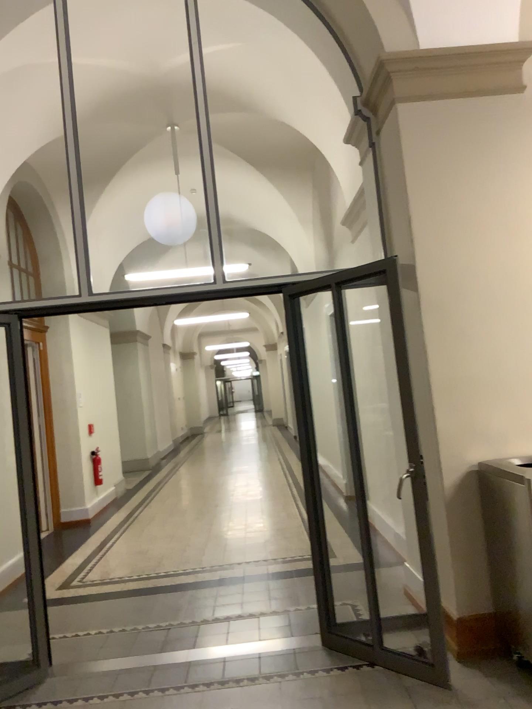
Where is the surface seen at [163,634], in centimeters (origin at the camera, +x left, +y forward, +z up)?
(64, 376, -183)

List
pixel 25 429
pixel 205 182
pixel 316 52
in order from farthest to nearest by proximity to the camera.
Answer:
pixel 316 52 > pixel 205 182 > pixel 25 429

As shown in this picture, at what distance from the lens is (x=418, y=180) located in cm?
327

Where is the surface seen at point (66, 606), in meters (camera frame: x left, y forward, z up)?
(1.46, 4.37, -1.92)

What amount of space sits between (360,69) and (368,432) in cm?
236

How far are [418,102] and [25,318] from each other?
2615mm

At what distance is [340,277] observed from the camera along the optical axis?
3.16 meters

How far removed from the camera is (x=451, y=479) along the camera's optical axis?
10.4 feet

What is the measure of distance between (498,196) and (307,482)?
1960mm

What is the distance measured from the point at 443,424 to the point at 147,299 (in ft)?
6.25

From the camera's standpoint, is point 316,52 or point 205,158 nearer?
point 205,158

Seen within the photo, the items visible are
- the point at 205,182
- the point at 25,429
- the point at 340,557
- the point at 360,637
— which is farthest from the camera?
the point at 340,557

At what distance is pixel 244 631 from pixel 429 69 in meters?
3.49

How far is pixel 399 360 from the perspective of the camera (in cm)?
292

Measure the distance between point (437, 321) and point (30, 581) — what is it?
276cm

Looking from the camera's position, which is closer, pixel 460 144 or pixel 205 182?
pixel 460 144

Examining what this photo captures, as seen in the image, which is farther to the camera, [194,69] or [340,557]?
[340,557]

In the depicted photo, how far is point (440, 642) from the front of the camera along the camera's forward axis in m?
2.95

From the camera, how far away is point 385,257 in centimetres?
305

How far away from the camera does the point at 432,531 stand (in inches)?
124

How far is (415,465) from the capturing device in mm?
2844

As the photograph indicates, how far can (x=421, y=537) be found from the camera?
2898 millimetres

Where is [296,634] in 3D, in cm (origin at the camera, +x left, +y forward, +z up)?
(-19, 357, -174)
